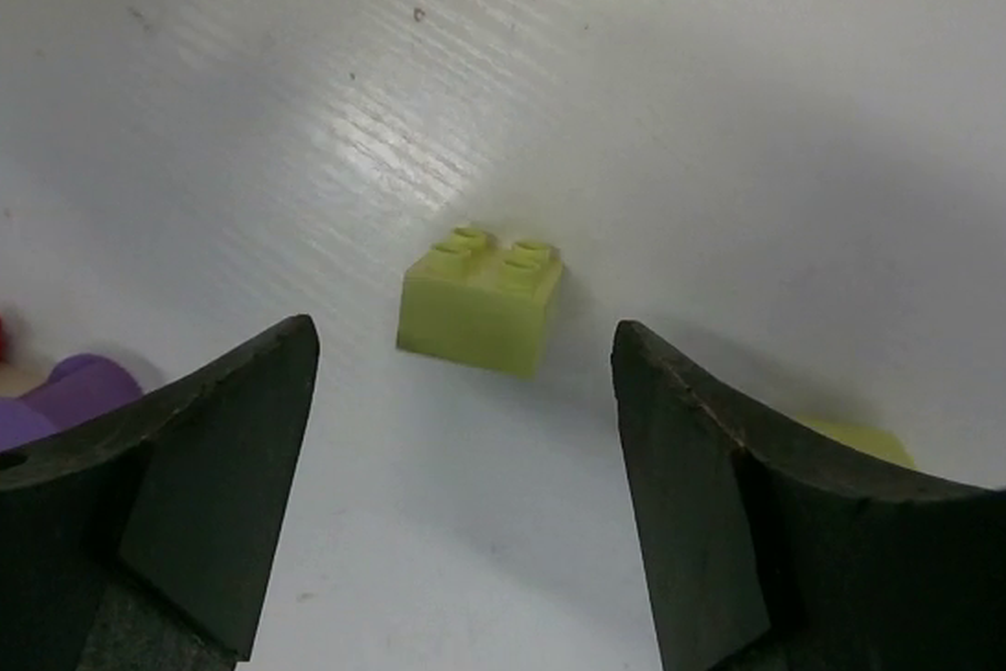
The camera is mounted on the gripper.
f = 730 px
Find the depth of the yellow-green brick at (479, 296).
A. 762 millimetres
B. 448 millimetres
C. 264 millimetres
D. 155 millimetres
D.
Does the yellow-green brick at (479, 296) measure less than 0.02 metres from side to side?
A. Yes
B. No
B.
